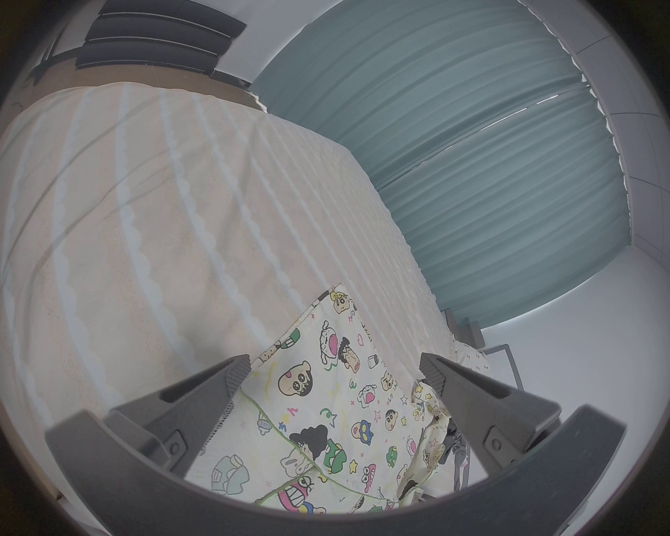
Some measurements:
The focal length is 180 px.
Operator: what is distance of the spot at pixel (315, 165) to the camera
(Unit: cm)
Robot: 51.1 centimeters
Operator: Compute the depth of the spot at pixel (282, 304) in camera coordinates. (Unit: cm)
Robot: 22.7 centimeters
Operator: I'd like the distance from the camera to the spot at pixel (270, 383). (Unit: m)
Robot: 0.167 meters
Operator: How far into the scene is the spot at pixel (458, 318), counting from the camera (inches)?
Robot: 62.9 inches
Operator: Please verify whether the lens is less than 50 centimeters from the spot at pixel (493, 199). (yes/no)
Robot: no
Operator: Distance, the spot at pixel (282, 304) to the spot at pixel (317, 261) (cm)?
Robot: 11.8 centimeters
